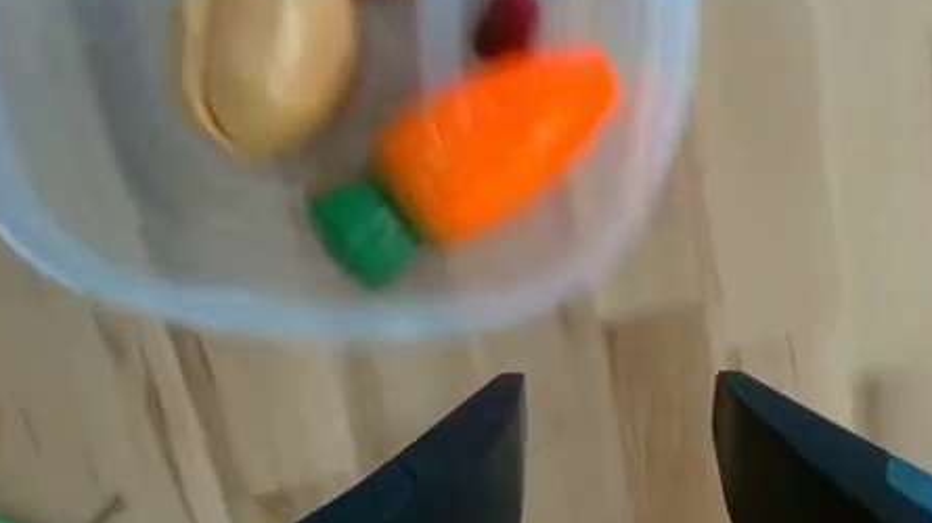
Q: Distance from the jaw tips to the orange carrot along the approach axis in inches?
A: 3.5
Q: What's the camera depth reading for the red cherry at pixel (512,17) in inches?
A: 8.1
Q: In the camera's picture, would you move the gripper up or down to point at the orange carrot?
A: up
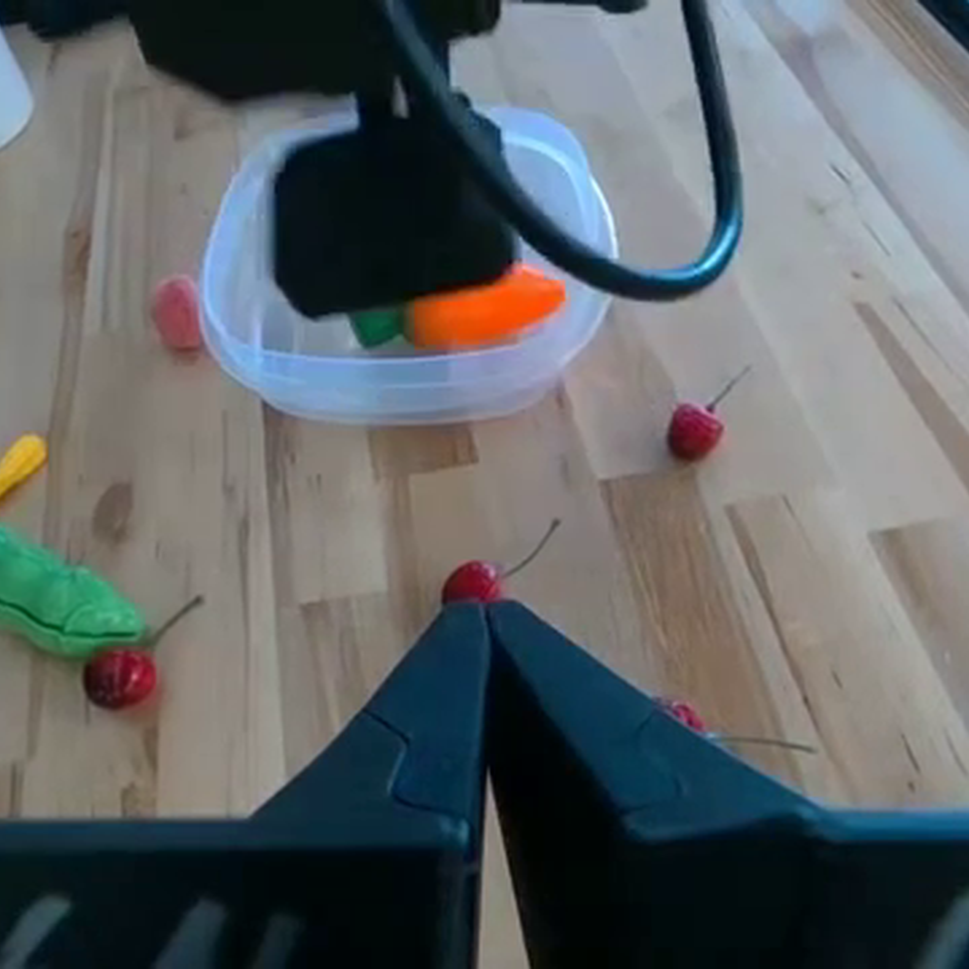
Q: Distance from the jaw tips to the red cherry at pixel (119,676) along the approach axis in inches?
A: 6.8
Q: What's the camera depth reading for the orange toy carrot in inches?
A: 14.3
Q: In the camera's picture, would you move the gripper up or down to point at the red cherry at pixel (119,676)?
A: down
